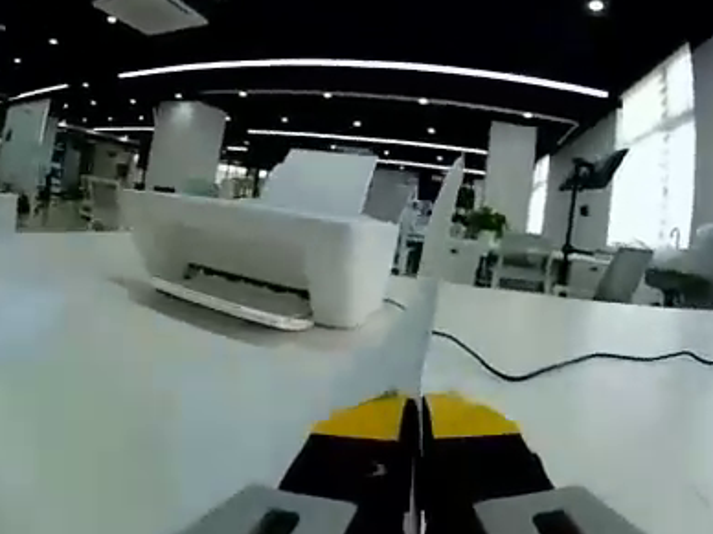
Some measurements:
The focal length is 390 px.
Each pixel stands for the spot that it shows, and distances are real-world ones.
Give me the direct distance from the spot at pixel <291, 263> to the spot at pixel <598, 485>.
43.6 cm
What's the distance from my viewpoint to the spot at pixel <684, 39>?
188.2 cm
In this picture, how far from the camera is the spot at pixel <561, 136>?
516.8 cm
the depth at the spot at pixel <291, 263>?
52.0 cm
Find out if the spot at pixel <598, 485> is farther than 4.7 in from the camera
yes
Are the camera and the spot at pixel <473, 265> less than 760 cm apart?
yes
